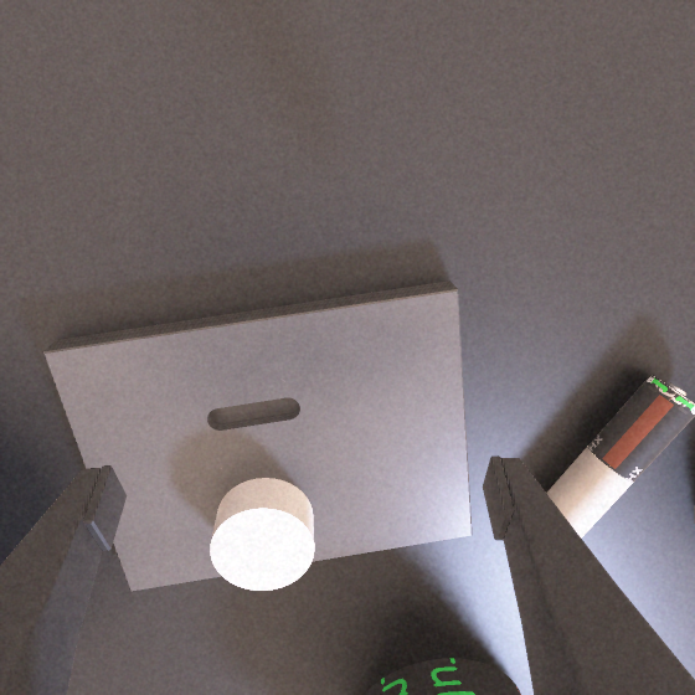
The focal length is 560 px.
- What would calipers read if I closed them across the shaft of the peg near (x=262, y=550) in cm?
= 3
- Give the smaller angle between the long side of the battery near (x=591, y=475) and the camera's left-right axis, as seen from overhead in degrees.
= 57
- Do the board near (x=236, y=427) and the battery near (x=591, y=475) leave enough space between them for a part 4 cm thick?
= no
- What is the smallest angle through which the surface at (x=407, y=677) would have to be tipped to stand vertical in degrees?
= 1
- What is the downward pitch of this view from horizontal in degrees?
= 68
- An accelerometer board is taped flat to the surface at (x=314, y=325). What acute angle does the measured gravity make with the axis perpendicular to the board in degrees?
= 0
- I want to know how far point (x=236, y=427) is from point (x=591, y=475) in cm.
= 12
